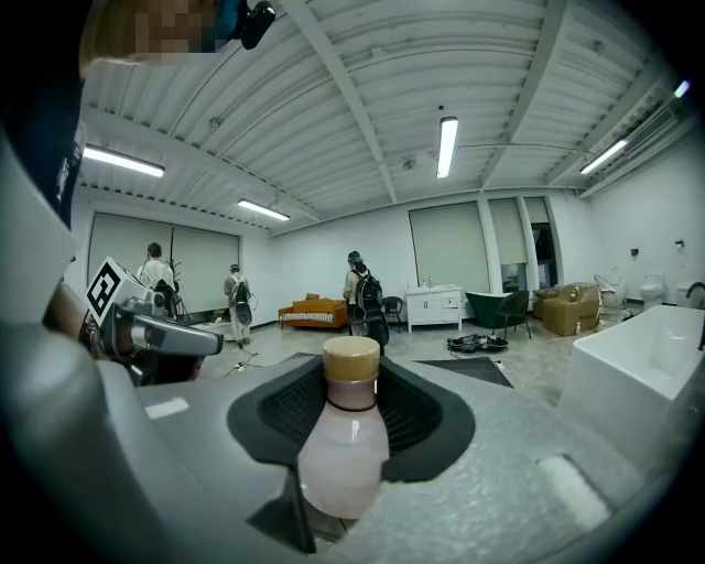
**Would the point at (371, 153) be farther from the viewpoint than the point at (432, 334)? Yes or no?**
no

**What's the depth of the point at (422, 349) in this frame?**
2.17 m

**Tell me which of the point at (419, 245) and the point at (486, 336) sits nearer to the lens.**
the point at (486, 336)

**what depth is the point at (226, 152) at**
1.53 m

**Range to the point at (332, 153)?**
2.00 m

